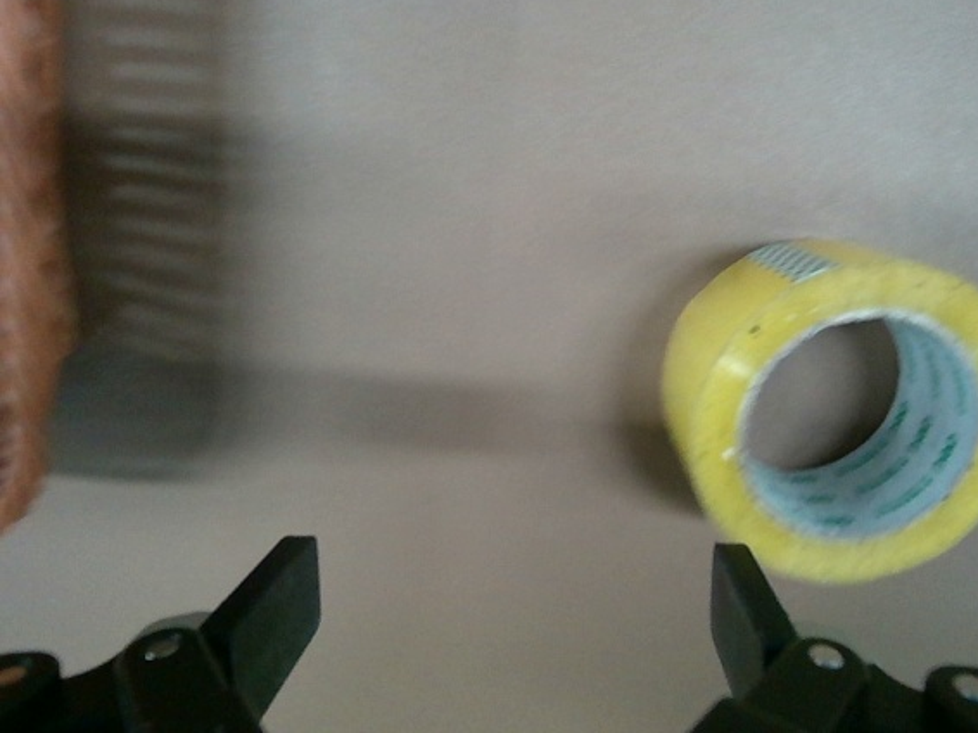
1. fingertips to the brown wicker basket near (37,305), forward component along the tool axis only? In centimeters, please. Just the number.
1.8
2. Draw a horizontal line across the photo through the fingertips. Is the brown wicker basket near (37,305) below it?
no
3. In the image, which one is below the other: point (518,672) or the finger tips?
point (518,672)
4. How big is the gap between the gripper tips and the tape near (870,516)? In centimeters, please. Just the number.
13.7
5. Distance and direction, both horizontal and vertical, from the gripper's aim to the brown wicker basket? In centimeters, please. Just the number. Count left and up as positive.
(12.8, 6.6)
